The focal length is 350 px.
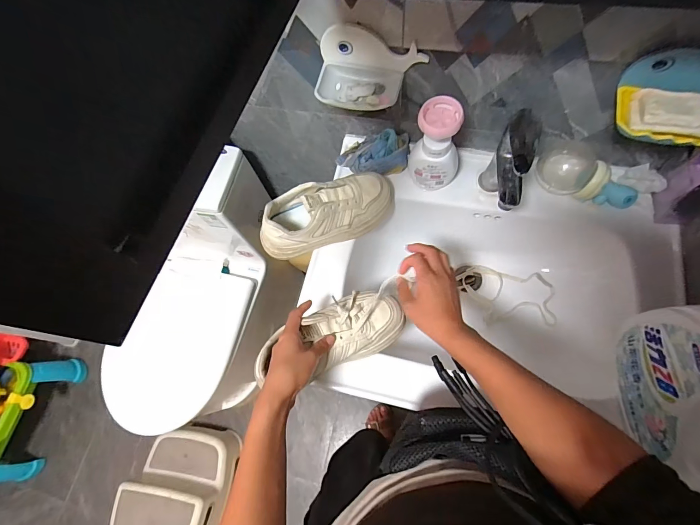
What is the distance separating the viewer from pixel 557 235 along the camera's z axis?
25.32 inches

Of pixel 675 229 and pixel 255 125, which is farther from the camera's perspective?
pixel 255 125

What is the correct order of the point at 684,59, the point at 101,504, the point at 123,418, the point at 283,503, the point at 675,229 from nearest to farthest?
the point at 283,503, the point at 684,59, the point at 675,229, the point at 123,418, the point at 101,504

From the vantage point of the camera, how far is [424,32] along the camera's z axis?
47.1cm

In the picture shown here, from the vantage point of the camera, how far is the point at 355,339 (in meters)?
0.502

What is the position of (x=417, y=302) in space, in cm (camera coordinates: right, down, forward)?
(8.8, 5.2, 45.4)

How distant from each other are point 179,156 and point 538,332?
659mm

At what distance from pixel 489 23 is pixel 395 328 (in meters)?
0.427

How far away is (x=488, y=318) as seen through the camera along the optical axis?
26.70 inches

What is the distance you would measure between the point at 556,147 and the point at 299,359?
54.3 cm

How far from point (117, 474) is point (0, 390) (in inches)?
17.56

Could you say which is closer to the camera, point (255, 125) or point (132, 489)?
point (255, 125)

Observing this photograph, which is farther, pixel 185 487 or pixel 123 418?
pixel 185 487

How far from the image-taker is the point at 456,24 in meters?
0.451

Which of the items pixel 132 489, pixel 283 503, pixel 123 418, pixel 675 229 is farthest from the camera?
pixel 132 489

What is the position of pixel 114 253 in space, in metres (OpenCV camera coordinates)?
(-0.143, -0.005, 0.211)

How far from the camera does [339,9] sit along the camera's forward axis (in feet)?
1.548

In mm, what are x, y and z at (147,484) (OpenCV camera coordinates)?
(-592, 646, 1015)

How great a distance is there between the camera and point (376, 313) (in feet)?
1.727

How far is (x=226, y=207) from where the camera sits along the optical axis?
732 millimetres

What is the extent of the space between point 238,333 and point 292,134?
51.9 centimetres

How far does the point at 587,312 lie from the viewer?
1.985 ft

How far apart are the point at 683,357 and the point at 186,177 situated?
52.4 cm
